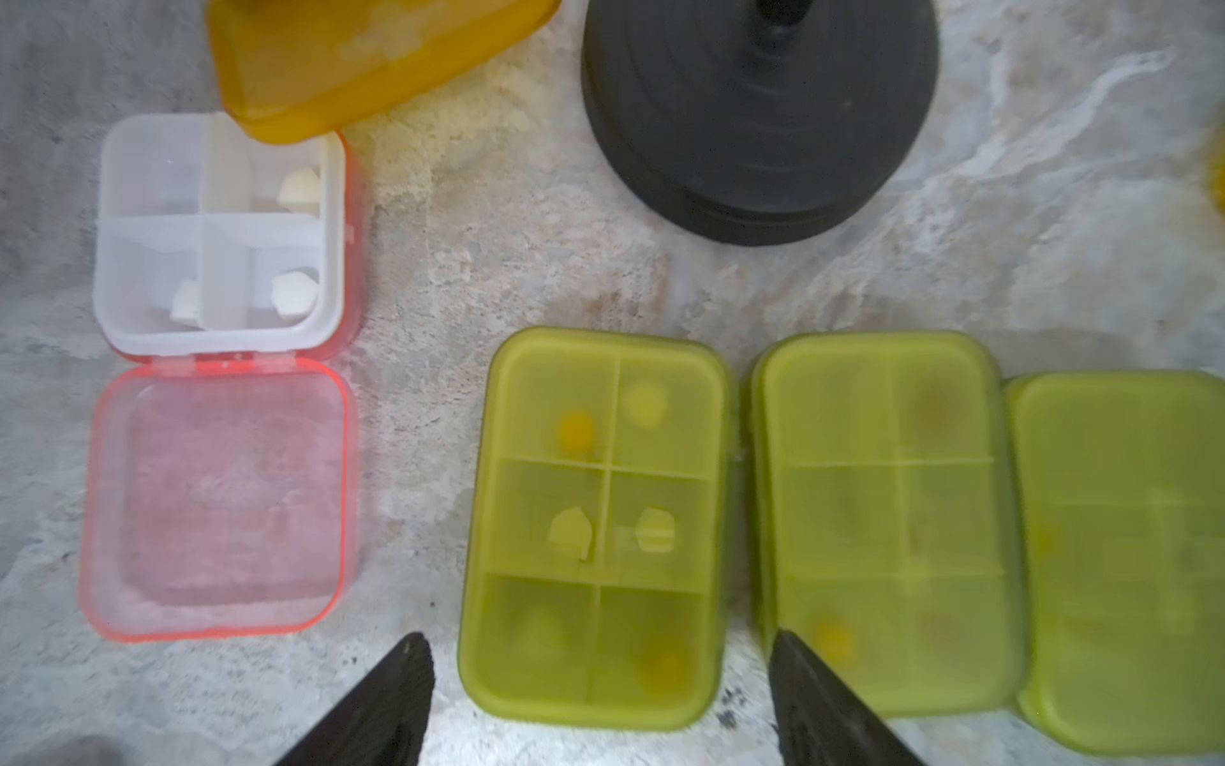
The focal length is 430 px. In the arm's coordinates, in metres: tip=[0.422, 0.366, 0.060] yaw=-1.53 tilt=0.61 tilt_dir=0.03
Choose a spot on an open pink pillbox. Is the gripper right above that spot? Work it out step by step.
Open pink pillbox: at (219, 496)
Going straight down, the gripper lands at: (595, 621)
Offset right in the picture ≈ -0.117 m
Offset up in the picture ≈ 0.030 m
Picture right, in the arm's axes = (cos(yaw), sin(yaw)) = (cos(-1.53), sin(-1.53)) = (0.041, -0.999)
Picture up, in the arm's axes = (-sin(yaw), cos(yaw)) = (0.999, 0.041)
Move = offset right × picture right + offset up × picture up = -0.117 × (0.041, -0.999) + 0.030 × (0.999, 0.041) = (0.025, 0.118) m
Target = tip + move = (0.422, 0.366) + (0.025, 0.118) = (0.447, 0.484) m
Length of the move = √(0.025² + 0.118²) = 0.121 m
Lined up (within 0.02 m)? 0.121 ≥ 0.02, so no
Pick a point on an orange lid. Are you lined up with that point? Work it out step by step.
Orange lid: at (369, 61)
Going straight down, the gripper lands at: (595, 621)
Offset right in the picture ≈ -0.067 m
Offset up in the picture ≈ 0.146 m
Picture right, in the arm's axes = (cos(yaw), sin(yaw)) = (cos(-1.53), sin(-1.53)) = (0.041, -0.999)
Picture up, in the arm's axes = (-sin(yaw), cos(yaw)) = (0.999, 0.041)
Move = offset right × picture right + offset up × picture up = -0.067 × (0.041, -0.999) + 0.146 × (0.999, 0.041) = (0.143, 0.073) m
Target = tip + move = (0.422, 0.366) + (0.143, 0.073) = (0.565, 0.439) m
Length of the move = √(0.143² + 0.073²) = 0.161 m
Lined up (within 0.02 m)? 0.161 ≥ 0.02, so no
